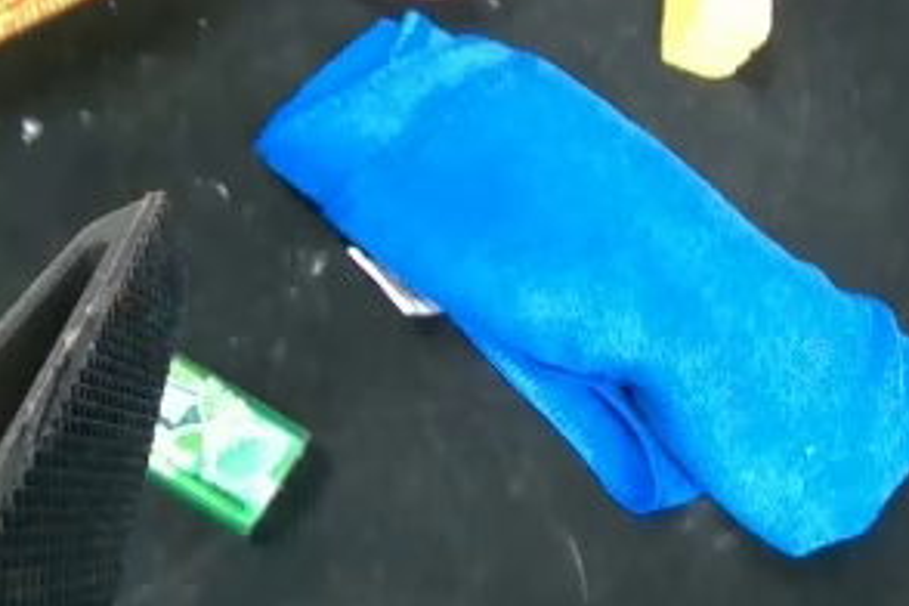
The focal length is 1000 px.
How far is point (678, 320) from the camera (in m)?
0.263
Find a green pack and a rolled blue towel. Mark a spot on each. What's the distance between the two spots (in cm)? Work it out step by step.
Green pack: pixel (227, 446), depth ≈ 25.4 cm
Rolled blue towel: pixel (616, 282), depth ≈ 26.6 cm
Offset in the image plane ≈ 10.9 cm
Depth offset = 26.6 − 25.4 = 1.2 cm
Total distance = √(offset in the image plane² + depth offset²) = √(10.9² + 1.2²) = 11.0 cm
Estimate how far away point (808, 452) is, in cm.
26.1
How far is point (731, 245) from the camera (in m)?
0.277
